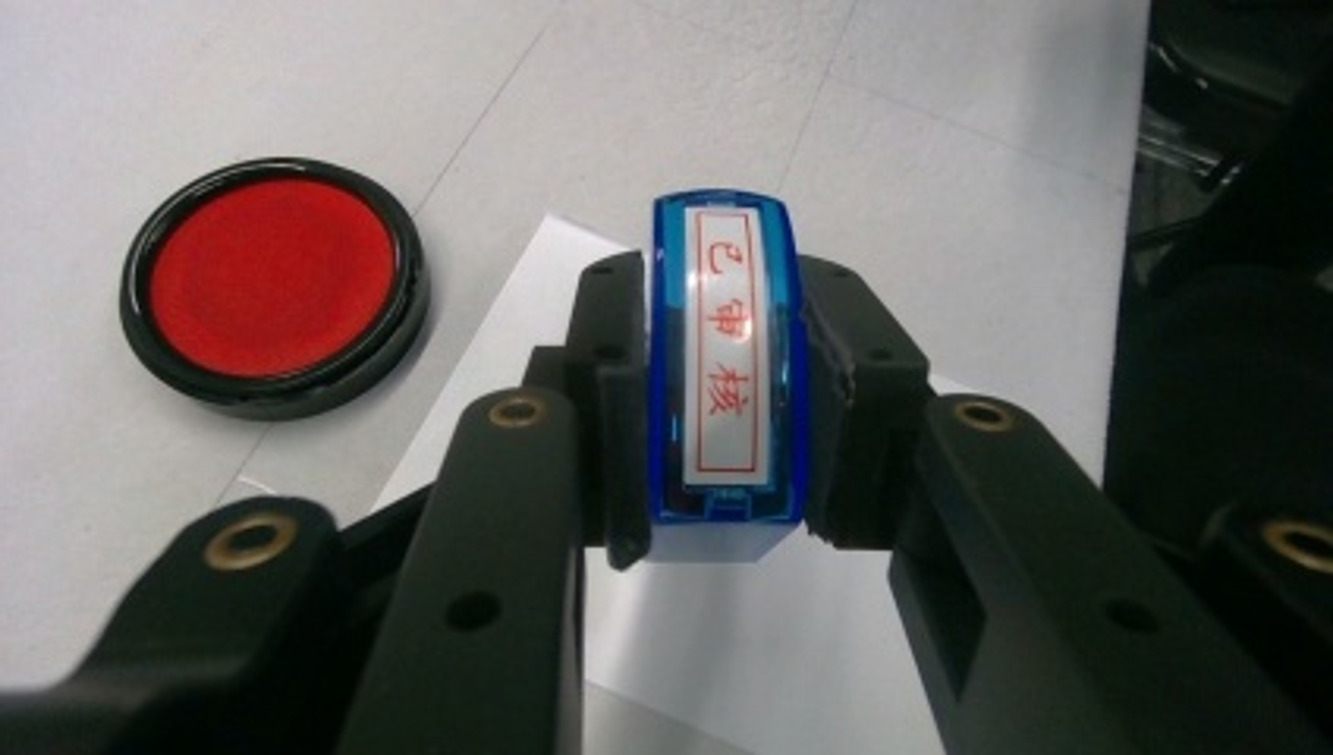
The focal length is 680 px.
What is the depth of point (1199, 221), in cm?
35.4
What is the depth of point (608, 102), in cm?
21.3
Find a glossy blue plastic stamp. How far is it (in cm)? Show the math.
Position in the image: (727, 419)
Edges: (729, 193), (729, 520)
Apparent size = 520 - 193 = 327 px
Real size: about 5.0 cm
Distance from the camera = focal length * real size / apparent size = 680 * 5.0 / 327 = 10.4 cm
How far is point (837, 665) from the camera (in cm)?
15.3
